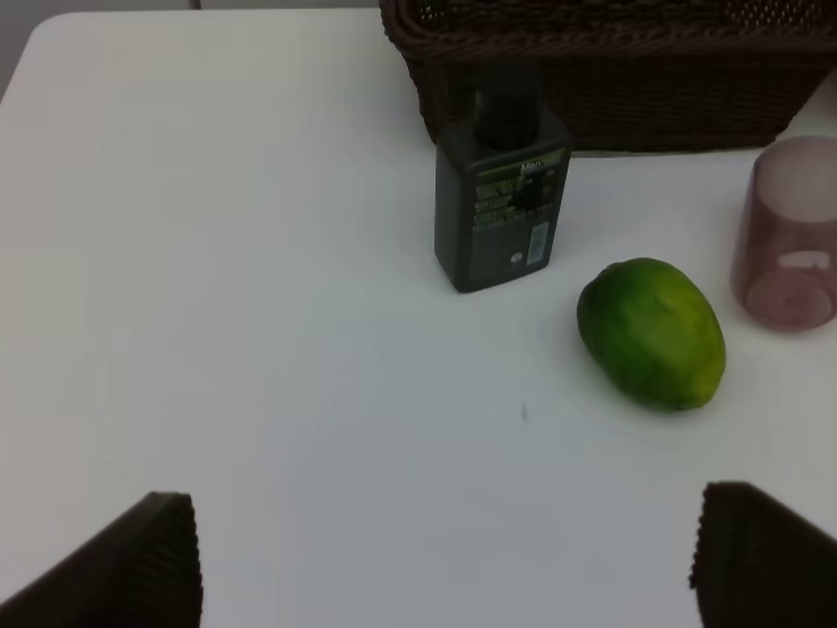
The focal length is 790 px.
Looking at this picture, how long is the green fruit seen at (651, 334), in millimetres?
about 72 mm
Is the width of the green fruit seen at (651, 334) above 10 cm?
no
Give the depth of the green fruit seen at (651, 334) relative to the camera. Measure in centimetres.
about 33 cm
